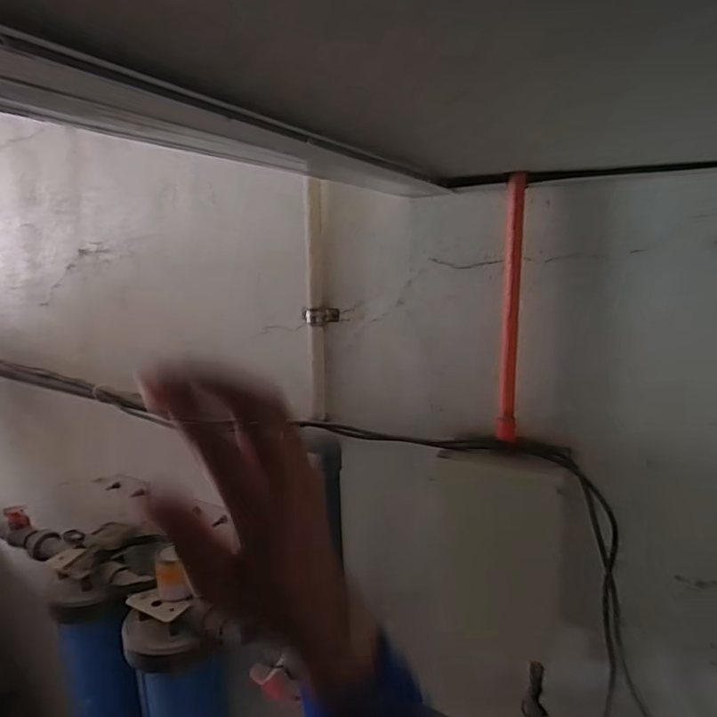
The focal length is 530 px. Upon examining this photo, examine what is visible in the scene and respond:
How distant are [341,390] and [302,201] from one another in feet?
0.997

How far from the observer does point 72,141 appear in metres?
1.076

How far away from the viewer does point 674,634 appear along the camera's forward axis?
70.1 cm

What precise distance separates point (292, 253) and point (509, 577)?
1.885ft

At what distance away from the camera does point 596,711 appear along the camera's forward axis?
693mm

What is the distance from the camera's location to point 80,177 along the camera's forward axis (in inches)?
42.43

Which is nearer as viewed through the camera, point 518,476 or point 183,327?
point 518,476

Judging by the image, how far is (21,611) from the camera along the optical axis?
1.637 m

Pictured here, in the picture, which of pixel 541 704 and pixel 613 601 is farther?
pixel 541 704

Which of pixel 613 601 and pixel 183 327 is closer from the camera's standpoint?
pixel 613 601

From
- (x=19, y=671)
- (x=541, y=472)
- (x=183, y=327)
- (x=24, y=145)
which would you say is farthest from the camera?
(x=19, y=671)

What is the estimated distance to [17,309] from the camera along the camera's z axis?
1.285 metres

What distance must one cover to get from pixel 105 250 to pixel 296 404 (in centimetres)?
55.1

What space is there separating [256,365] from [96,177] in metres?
0.527

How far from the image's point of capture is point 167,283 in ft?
3.385

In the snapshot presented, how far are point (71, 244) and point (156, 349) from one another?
309mm

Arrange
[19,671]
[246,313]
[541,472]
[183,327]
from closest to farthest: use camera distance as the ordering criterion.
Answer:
[541,472] < [246,313] < [183,327] < [19,671]

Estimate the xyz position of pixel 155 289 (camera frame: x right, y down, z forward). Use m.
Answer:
(-0.405, -0.137, 1.048)

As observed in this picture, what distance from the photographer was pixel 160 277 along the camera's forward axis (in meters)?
1.035

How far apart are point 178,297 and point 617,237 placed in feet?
2.536

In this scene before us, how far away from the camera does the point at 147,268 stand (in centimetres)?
104.5

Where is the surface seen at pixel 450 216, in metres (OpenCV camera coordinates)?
(0.124, -0.191, 0.709)

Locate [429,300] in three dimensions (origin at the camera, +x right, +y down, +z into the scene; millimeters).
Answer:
(99, -81, 736)
